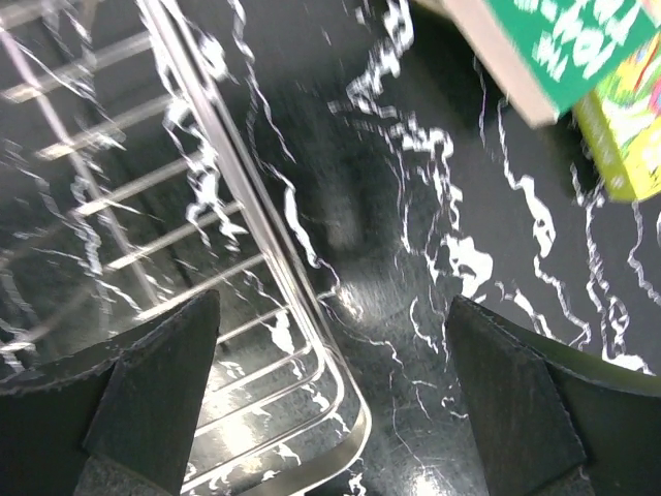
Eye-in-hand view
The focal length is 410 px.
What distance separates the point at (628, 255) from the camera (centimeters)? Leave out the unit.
26.9

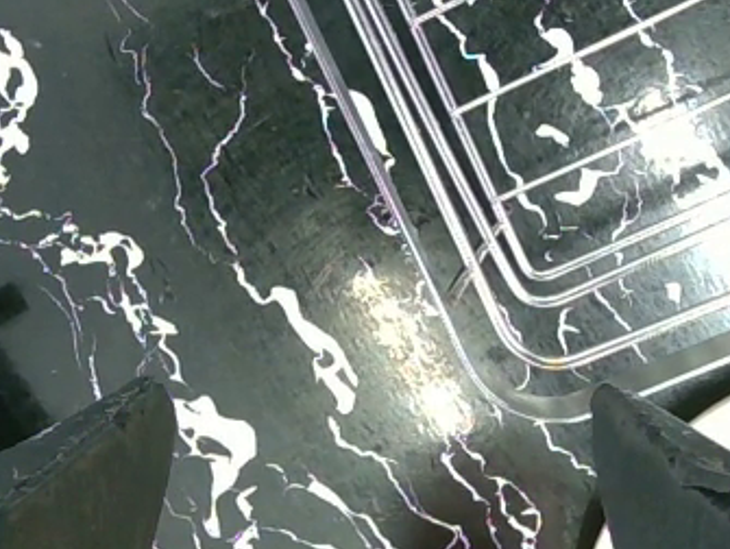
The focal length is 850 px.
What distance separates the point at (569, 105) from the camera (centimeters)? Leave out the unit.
28.0

